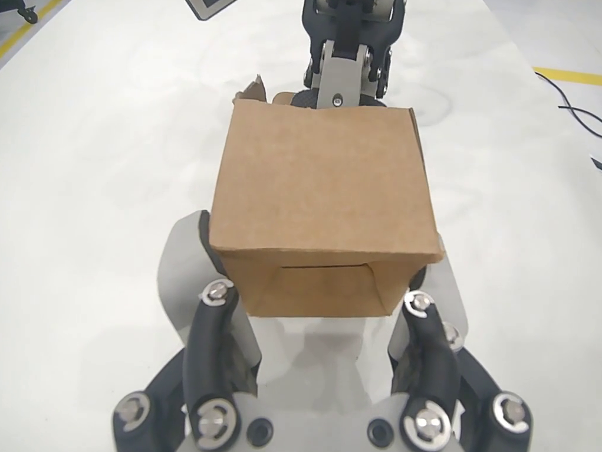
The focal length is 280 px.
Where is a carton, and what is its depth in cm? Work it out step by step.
Location: (323, 182)
Opposite edges: (212, 205), (431, 205)
Size in the image = 431 - 212 = 219 px
Physical size ≈ 7.7 cm
Distance from the camera = focal length · physical size / size in the image = 280 · 7.7 / 219 = 9.8 cm
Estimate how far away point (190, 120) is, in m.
0.237
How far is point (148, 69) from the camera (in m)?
0.272
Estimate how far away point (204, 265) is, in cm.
8.3
